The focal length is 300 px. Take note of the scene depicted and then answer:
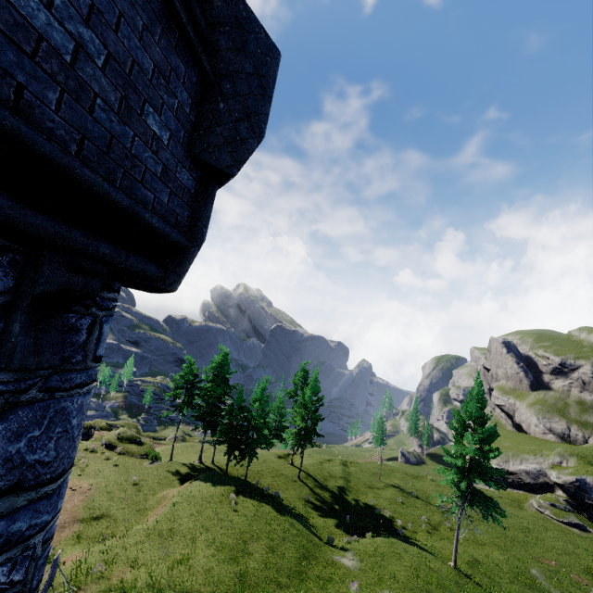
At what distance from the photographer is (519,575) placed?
2542 centimetres

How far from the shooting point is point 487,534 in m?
31.2

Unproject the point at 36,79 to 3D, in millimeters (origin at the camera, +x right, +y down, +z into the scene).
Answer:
(-1361, -1138, 1553)

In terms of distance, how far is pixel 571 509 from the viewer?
125ft

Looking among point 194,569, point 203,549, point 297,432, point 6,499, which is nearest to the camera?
point 6,499

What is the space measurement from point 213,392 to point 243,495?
527 inches

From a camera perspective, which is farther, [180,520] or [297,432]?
[297,432]

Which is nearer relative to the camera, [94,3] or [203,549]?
[94,3]

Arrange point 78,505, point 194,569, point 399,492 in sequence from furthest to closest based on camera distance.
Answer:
1. point 399,492
2. point 78,505
3. point 194,569

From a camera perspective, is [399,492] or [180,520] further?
[399,492]

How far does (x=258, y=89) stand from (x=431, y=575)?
2976 cm

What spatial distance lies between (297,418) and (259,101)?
122 ft

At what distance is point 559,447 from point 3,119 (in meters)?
66.6

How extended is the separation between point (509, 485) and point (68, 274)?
63.5 m

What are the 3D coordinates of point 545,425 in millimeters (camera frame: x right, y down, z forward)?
(46647, 24235, 55594)

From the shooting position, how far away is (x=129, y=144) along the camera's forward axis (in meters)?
2.22

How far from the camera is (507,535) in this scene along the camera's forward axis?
104ft

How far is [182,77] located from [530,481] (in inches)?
2455

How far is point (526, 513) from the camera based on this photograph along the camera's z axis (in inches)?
1484

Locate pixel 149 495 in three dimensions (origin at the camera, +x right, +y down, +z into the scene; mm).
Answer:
(-13188, 17847, 26625)

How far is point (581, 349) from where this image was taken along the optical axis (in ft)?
209

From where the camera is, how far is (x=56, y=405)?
2510 millimetres

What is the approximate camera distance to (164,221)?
2766mm
